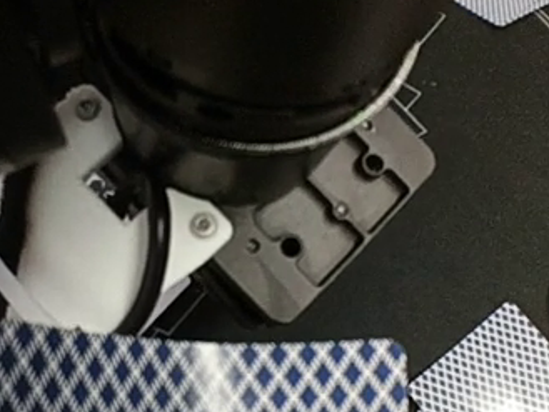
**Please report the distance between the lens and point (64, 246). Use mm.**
118

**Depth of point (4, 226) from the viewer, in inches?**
4.6

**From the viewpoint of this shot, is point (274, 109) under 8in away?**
yes

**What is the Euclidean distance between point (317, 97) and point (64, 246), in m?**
0.069

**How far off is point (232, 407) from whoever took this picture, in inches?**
2.7

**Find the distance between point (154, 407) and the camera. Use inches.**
2.6

